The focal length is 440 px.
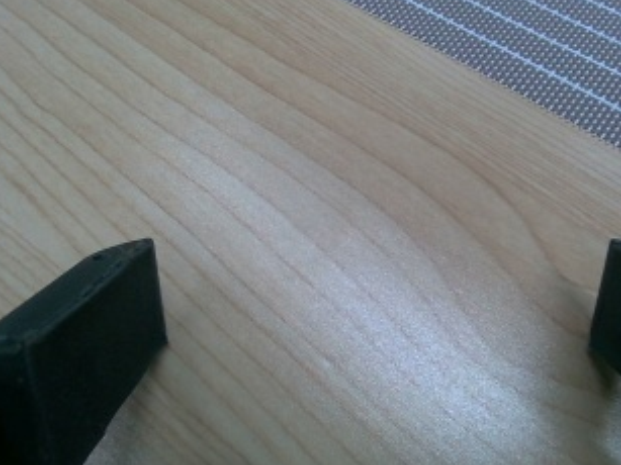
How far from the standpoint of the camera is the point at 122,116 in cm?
12.6

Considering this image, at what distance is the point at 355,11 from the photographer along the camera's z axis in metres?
0.141

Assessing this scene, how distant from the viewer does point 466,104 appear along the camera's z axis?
12.2cm

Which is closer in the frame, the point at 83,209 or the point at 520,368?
the point at 520,368

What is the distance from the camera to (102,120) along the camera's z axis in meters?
0.126

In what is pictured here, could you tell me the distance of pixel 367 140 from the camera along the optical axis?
0.387 feet

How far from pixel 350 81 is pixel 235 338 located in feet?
0.260

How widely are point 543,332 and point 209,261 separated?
0.077 metres

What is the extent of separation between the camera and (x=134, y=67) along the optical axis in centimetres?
13.5

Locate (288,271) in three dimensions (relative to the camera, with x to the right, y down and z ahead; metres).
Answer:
(-0.005, 0.009, 0.103)

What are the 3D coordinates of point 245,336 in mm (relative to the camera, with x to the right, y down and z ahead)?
(-14, 23, 97)

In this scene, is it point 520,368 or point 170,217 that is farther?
point 170,217

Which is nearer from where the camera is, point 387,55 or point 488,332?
point 488,332

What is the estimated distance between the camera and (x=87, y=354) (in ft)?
0.216

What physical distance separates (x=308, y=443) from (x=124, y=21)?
0.138 metres

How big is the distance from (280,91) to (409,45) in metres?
0.043

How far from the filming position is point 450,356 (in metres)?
0.092

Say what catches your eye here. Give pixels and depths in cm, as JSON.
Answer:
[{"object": "bare wooden table", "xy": [261, 191], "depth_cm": 11.3}]
